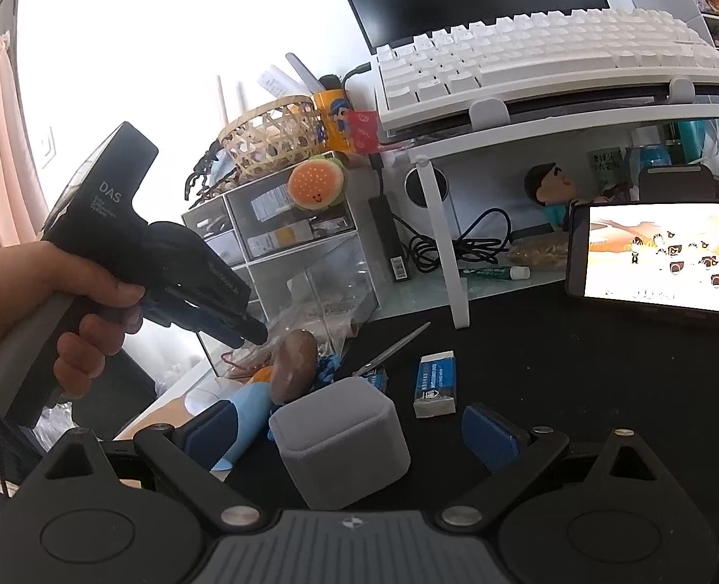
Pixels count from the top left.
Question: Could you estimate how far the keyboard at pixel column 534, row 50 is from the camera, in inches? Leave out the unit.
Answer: 8.7

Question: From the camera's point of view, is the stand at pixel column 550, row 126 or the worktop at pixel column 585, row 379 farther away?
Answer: stand

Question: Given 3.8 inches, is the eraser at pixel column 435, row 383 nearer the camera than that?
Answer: No

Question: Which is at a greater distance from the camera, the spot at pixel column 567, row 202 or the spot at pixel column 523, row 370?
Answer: spot at pixel column 567, row 202

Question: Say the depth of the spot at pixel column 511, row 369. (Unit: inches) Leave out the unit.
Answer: 8.6

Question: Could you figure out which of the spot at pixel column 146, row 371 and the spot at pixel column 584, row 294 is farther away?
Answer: spot at pixel column 146, row 371

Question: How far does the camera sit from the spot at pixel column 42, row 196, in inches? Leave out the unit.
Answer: 27.1

